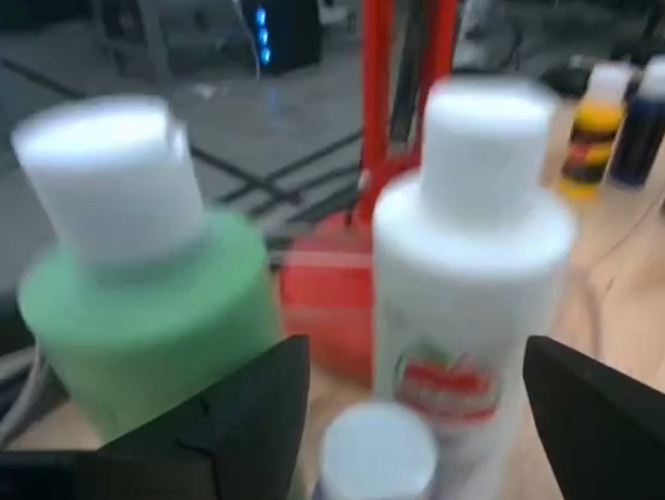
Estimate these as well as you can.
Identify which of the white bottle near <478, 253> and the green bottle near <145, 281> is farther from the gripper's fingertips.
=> The green bottle
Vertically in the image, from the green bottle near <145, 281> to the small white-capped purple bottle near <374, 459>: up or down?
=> Down
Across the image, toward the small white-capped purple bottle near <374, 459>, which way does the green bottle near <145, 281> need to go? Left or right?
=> Right
